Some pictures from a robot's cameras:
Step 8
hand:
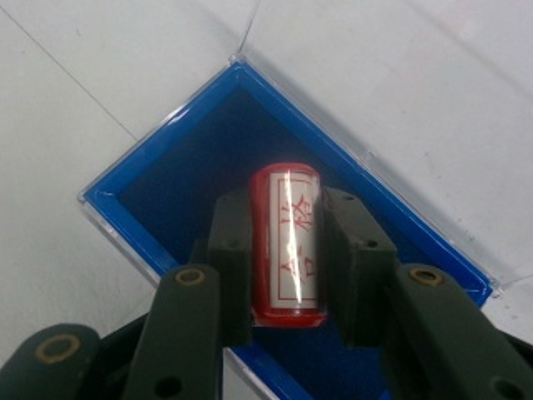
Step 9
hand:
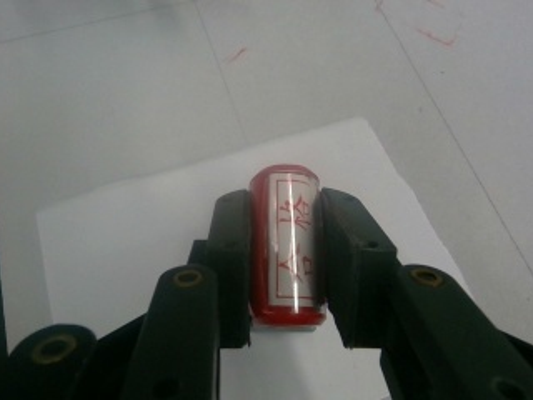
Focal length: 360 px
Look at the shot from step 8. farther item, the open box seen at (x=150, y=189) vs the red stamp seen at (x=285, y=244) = open box
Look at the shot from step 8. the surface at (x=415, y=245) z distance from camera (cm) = 14
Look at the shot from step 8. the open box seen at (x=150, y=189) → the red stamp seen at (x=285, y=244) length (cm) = 7
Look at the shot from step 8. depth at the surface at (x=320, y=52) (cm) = 17
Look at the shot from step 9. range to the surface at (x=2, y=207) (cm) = 14
